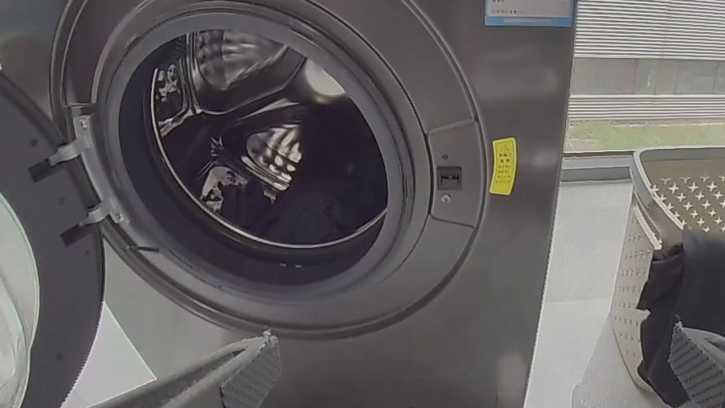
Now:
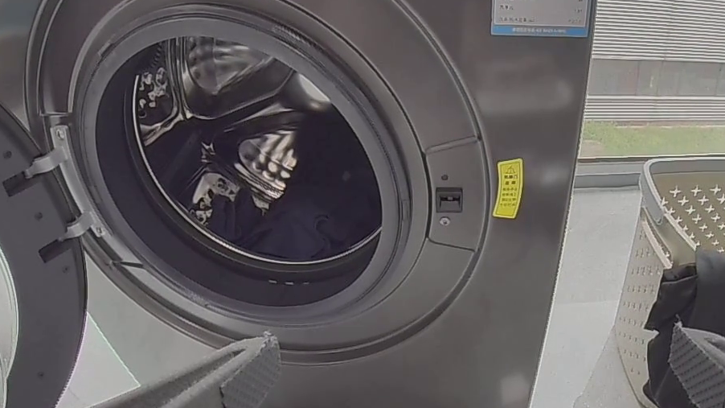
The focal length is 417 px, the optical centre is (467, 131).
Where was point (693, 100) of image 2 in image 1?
[686, 94]
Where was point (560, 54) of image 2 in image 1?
[547, 43]
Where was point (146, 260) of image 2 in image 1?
[162, 244]
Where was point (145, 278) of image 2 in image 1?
[159, 262]
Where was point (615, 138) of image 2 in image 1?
[613, 137]
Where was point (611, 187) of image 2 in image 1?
[606, 180]
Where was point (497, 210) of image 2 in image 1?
[492, 187]
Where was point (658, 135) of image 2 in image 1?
[656, 133]
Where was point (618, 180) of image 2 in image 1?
[613, 173]
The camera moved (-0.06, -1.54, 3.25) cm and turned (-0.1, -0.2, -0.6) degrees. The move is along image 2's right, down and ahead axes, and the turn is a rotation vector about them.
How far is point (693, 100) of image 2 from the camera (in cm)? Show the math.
Match in image 1: (686, 94)
Lens distortion: too large to triangulate
Depth by eye ≈ 120.2 cm
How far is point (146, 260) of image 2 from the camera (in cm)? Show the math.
Match in image 1: (162, 244)
Lens distortion: too large to triangulate
Depth by eye ≈ 36.4 cm
